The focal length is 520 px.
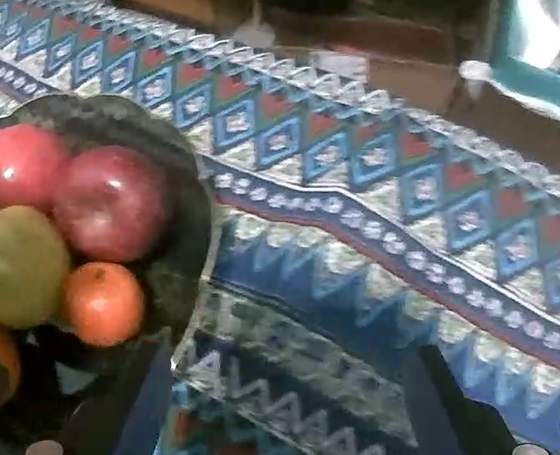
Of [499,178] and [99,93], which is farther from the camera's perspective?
[99,93]

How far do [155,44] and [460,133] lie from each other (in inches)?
9.46

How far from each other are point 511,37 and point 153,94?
31.1cm

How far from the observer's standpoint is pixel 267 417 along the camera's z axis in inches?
9.54

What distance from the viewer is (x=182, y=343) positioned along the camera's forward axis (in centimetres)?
23.0

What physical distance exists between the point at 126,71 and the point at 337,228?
0.702 feet

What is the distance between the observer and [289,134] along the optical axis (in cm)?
34.5

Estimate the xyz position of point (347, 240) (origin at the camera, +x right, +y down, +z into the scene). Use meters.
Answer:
(0.037, 0.007, 0.285)

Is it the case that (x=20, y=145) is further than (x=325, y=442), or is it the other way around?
(x=20, y=145)

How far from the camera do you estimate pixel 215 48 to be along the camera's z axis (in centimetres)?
37.5

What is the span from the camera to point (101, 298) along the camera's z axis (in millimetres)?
260

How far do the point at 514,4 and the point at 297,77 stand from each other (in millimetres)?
245

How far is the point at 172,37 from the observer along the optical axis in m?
0.382

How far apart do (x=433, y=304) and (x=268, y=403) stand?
10.8 centimetres

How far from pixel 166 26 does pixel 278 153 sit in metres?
0.153

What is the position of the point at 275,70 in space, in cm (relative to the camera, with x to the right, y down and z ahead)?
(-0.3, -11.3, 36.0)

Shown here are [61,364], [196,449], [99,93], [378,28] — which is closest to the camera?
[196,449]

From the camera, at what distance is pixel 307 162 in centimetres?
33.0

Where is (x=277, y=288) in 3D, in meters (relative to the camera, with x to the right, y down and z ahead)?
(-0.001, 0.032, 0.274)

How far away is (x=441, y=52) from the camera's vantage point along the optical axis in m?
0.672

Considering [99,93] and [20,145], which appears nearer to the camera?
[20,145]

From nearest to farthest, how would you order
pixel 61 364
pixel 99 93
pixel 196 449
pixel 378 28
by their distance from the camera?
1. pixel 196 449
2. pixel 61 364
3. pixel 99 93
4. pixel 378 28

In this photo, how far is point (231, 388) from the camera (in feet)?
0.819
